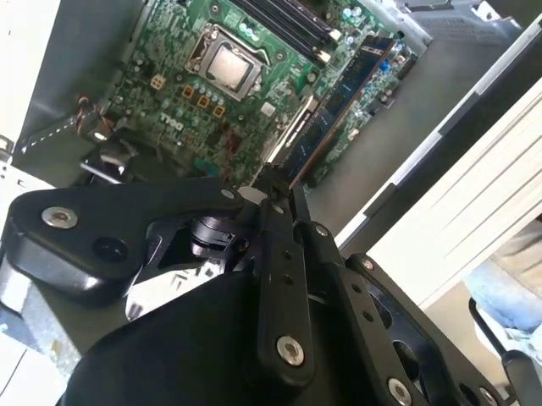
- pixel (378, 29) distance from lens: 329 mm.
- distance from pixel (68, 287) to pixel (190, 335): 26 mm.
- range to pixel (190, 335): 64 mm.
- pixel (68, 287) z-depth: 64 mm.
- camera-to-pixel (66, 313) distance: 63 mm.
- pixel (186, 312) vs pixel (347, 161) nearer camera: Pixel (186, 312).
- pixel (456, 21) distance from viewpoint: 253 mm.
